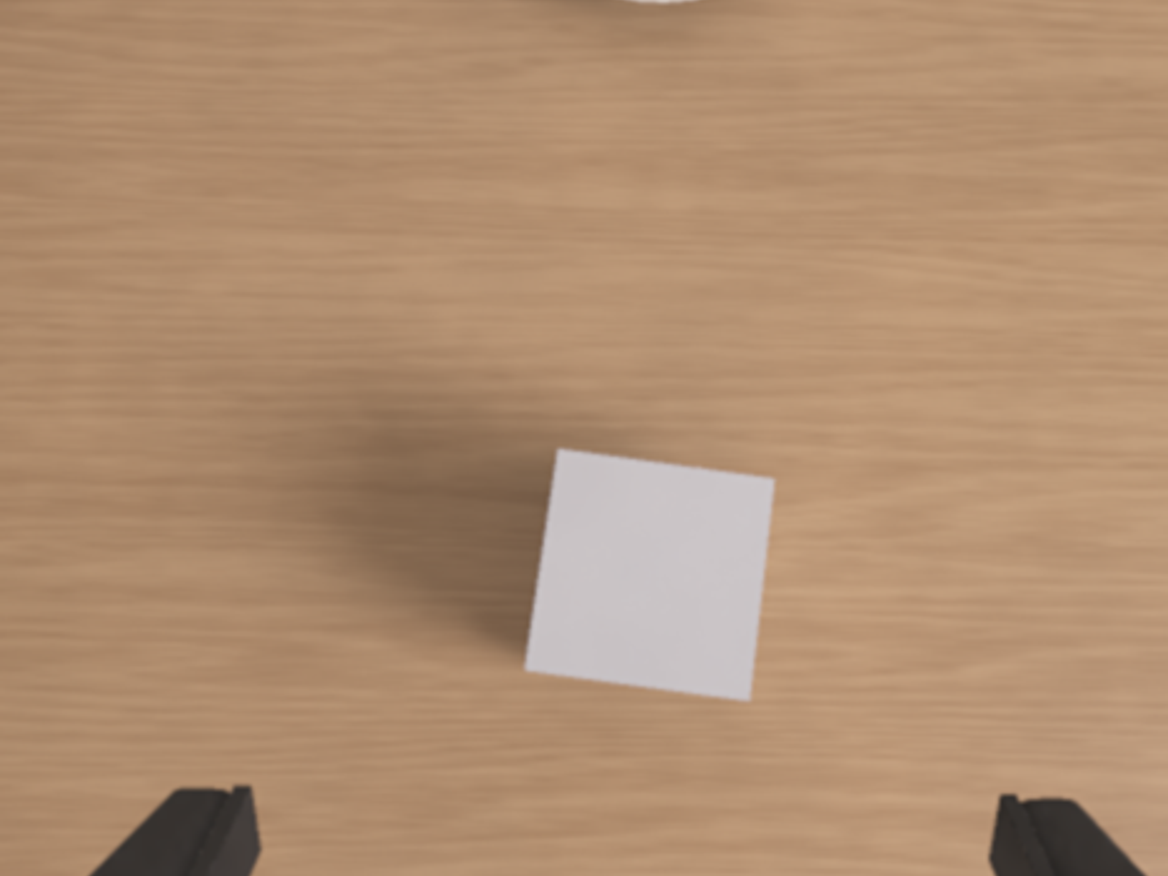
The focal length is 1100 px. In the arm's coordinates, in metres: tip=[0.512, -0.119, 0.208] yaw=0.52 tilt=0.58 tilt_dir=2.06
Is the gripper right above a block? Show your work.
Block: at (652, 575)
Where the gripper would land: (611, 713)
Gap right in the image ~ 0.008 m
Gap up in the image ~ 0.034 m
Image right, in the arm's axes = (cos(yaw), sin(yaw)) = (cos(0.52), sin(0.52)) = (0.868, 0.497)
Image up, in the arm's axes = (-sin(yaw), cos(yaw)) = (-0.497, 0.868)
Move = gap right * image right + gap up * image up = 0.008 * (0.868, 0.497) + 0.034 * (-0.497, 0.868) = (-0.010, 0.033) m
Target = tip + move = (0.512, -0.119) + (-0.010, 0.033) = (0.502, -0.086) m
Distance to move = sqrt((-0.010)**2 + 0.033**2) = 0.034 m
Lined up (within 0.02 m)? 0.034 >= 0.02, so no
